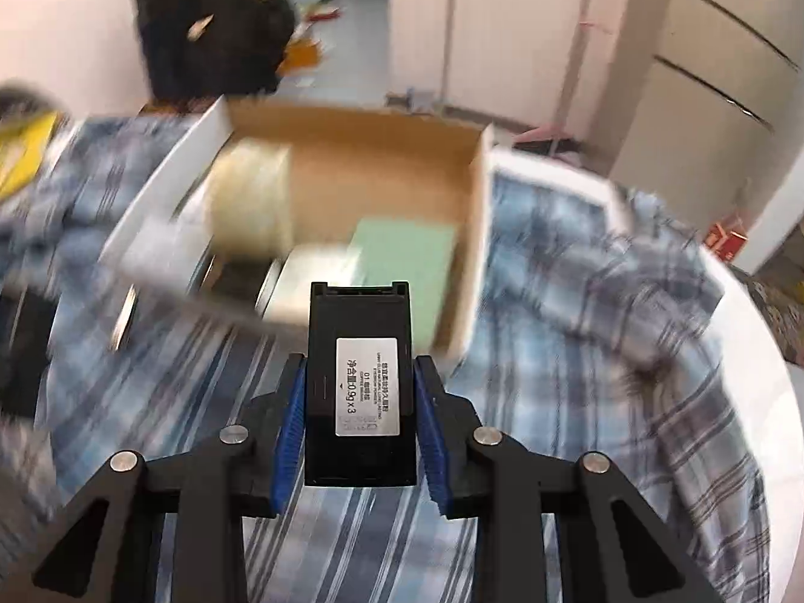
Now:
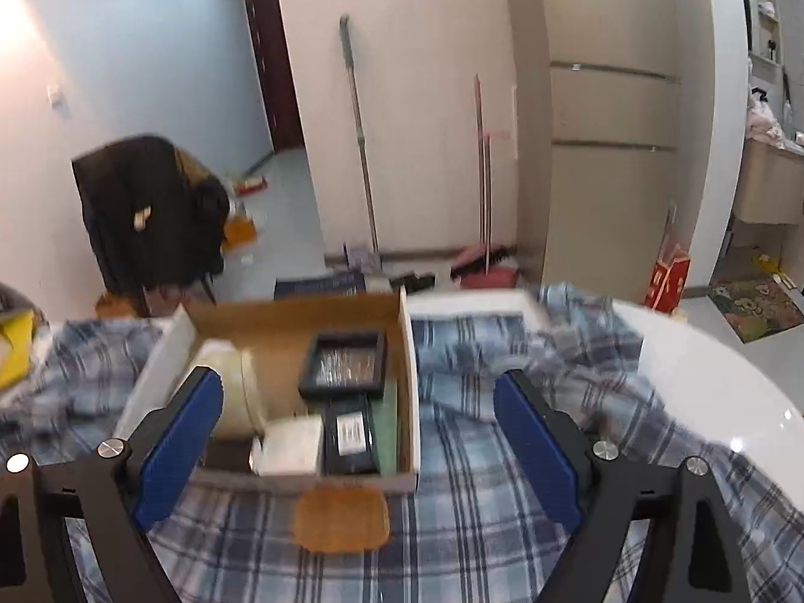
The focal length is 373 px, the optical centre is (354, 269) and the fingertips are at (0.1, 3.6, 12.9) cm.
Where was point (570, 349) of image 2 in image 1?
[651, 268]
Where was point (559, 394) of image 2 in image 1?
[634, 316]
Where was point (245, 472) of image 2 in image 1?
[249, 307]
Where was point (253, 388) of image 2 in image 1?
[283, 198]
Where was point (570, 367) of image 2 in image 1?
[653, 288]
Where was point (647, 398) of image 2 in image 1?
[714, 366]
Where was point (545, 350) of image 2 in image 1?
[626, 258]
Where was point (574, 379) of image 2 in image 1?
[655, 305]
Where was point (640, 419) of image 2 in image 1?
[708, 388]
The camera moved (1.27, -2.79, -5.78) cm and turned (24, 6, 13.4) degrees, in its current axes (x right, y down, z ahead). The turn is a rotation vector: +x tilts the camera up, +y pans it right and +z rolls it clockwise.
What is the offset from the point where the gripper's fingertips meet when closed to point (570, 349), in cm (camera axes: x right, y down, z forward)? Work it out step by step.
In image 1: (651, 268)
Lens distortion: too large to triangulate
Depth by eye ≈ 28.4 cm
Right of the camera ≈ 19.0 cm
Down from the camera ≈ 7.0 cm
Offset = (right, down, depth) - fingertips = (19.0, 7.0, 28.4) - (0.1, 3.6, 12.9) = (18.9, 3.4, 15.5) cm
If I closed now, would that point be between the fingertips? no
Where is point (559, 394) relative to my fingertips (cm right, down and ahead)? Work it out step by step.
In image 1: (634, 316)
Lens distortion: too large to triangulate
Depth by eye ≈ 23.8 cm
Right of the camera ≈ 15.3 cm
Down from the camera ≈ 9.4 cm
Offset = (right, down, depth) - fingertips = (15.3, 9.4, 23.8) - (0.1, 3.6, 12.9) = (15.2, 5.8, 10.9) cm
If I closed now, would that point be between the fingertips? no
